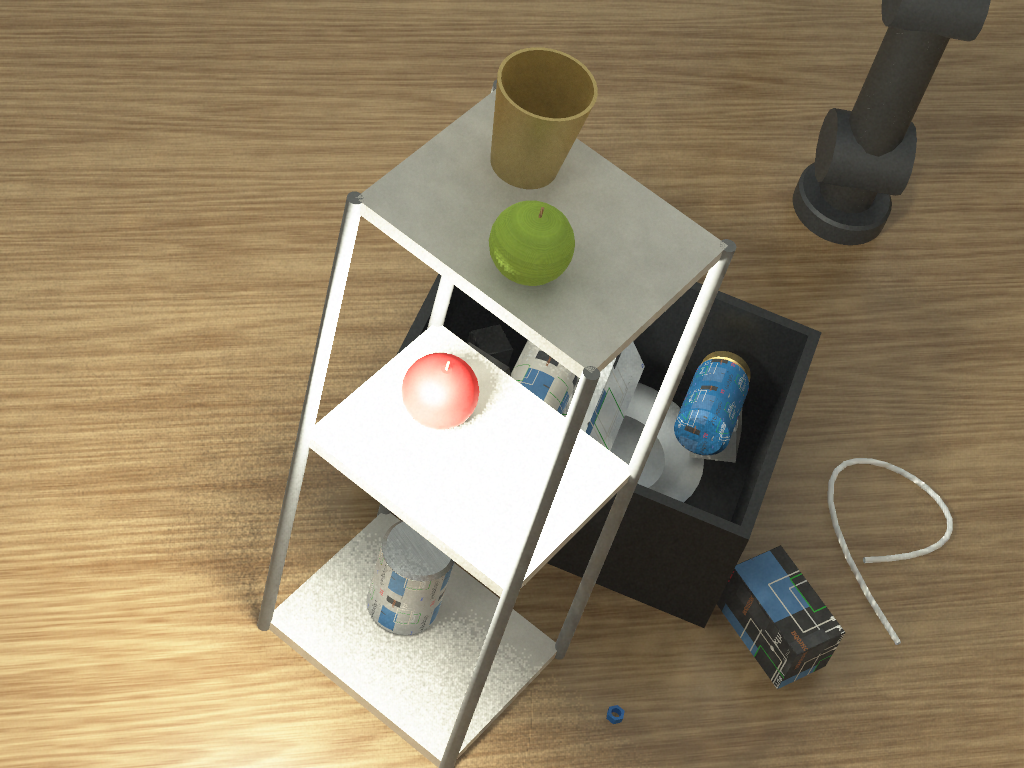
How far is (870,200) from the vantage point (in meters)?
2.75

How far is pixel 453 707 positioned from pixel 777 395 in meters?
0.54

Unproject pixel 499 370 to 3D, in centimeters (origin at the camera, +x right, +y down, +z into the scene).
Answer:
(-1.2, -1.3, 211.0)

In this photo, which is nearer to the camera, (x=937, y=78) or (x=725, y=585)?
(x=725, y=585)

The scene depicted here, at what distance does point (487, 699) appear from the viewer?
2259 millimetres

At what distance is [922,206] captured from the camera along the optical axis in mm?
2834

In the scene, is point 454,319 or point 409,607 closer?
point 409,607

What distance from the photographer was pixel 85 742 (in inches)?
84.99

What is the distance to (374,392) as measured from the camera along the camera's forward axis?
206.5 centimetres

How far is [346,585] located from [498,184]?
633 mm

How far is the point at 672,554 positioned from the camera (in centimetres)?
230.7

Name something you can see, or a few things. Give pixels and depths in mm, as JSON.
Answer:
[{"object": "jar", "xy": [713, 403], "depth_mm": 2379}, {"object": "cup", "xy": [543, 94], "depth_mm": 1817}]

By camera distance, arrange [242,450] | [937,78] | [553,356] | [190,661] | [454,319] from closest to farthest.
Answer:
[553,356] < [190,661] < [242,450] < [454,319] < [937,78]

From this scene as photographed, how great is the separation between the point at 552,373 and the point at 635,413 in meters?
0.21

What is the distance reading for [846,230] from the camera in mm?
2739

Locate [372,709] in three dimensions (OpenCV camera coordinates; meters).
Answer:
(-0.138, 0.322, 2.234)

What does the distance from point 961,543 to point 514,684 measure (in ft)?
1.86

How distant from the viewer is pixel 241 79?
273.4 cm
